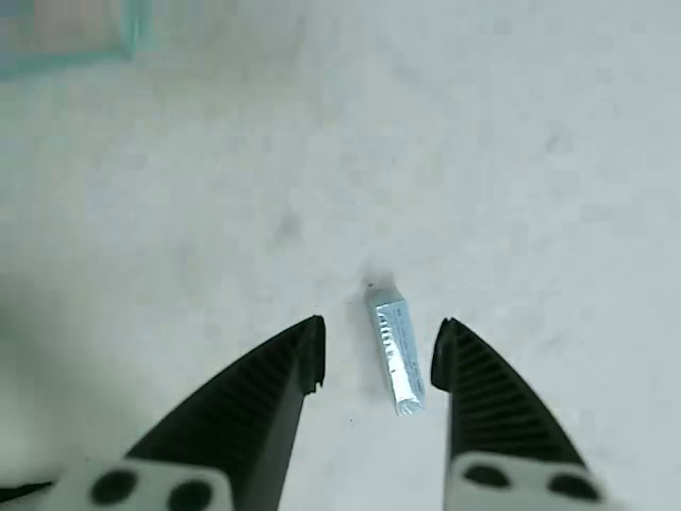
* **the small blue-and-white stationery stick aperture needed:** 1.7cm.
* **the small blue-and-white stationery stick overall length:** 7.0cm.
* **3D dist the pouch at (65, 37) to the small blue-and-white stationery stick at (397, 352):** 20.6cm.
